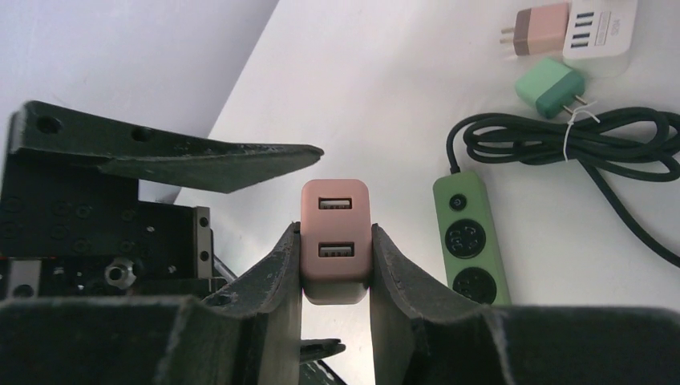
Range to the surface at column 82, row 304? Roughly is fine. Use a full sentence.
The estimated depth of the surface at column 82, row 304 from the camera is 3 centimetres.

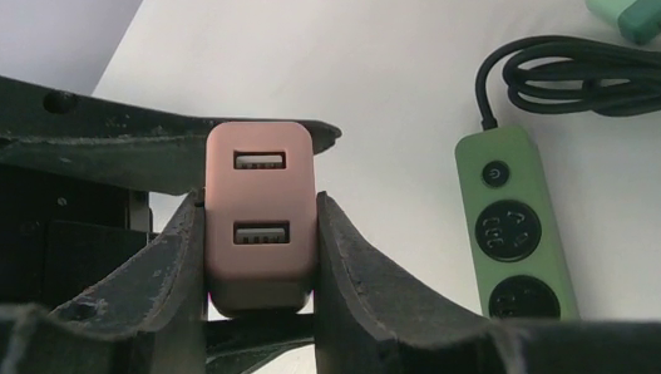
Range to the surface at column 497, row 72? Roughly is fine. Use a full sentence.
The estimated depth of the surface at column 497, row 72 from the camera is 39 centimetres.

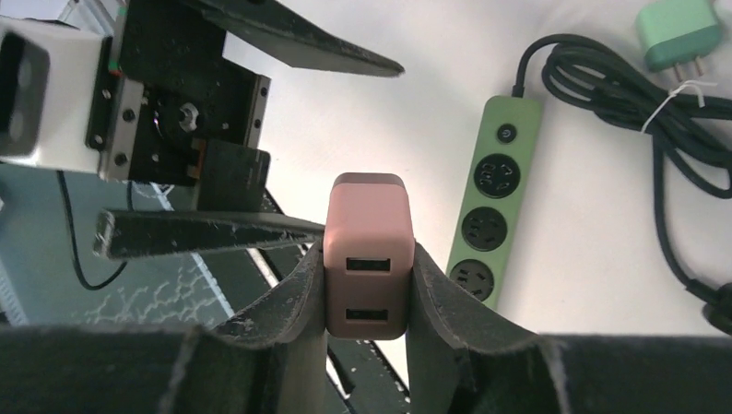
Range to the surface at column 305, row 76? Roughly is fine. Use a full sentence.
The estimated depth of the surface at column 305, row 76 from the camera is 43 centimetres.

